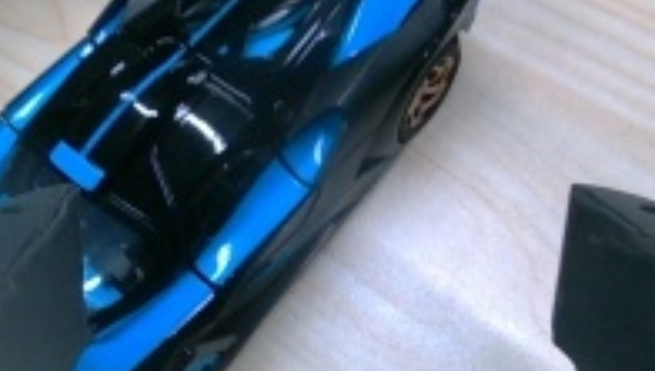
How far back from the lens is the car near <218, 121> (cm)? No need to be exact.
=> 12 centimetres
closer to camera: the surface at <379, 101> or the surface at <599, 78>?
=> the surface at <379, 101>
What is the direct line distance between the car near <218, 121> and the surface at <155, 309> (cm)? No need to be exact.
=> 3 centimetres
